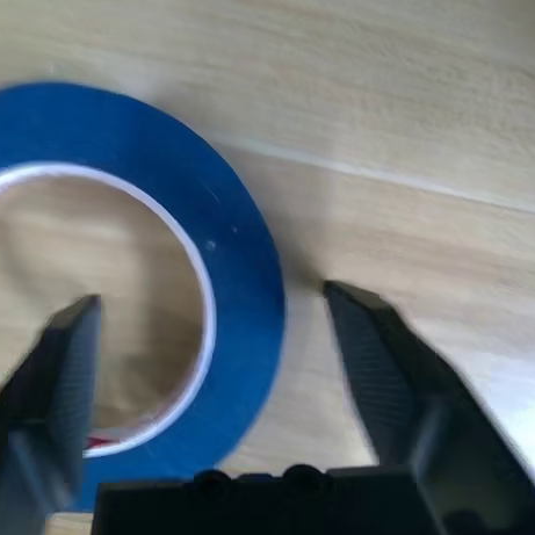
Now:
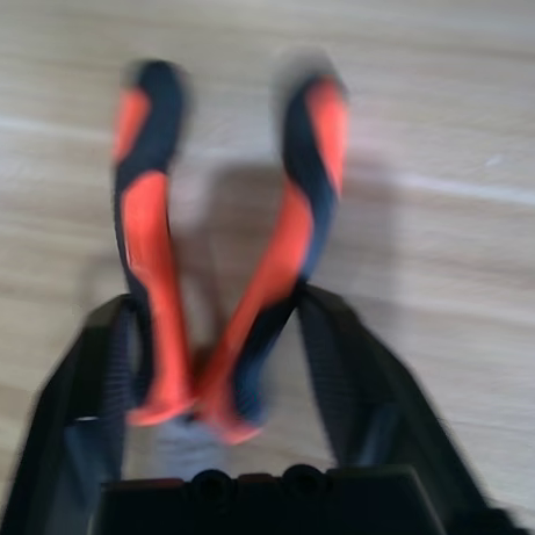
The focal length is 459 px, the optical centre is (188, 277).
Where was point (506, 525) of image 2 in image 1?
on the gripper
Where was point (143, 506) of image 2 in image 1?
on the gripper
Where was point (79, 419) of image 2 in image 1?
on the gripper
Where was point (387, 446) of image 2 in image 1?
on the gripper
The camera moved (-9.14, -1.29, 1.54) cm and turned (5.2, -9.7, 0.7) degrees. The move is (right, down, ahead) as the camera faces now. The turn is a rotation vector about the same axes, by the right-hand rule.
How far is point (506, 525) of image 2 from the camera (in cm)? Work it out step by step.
In image 1: it moves with the camera, so can't triangulate
Estimated depth ≈ 6.2 cm
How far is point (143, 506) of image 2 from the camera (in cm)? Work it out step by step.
In image 1: it moves with the camera, so can't triangulate
Estimated depth ≈ 6.2 cm
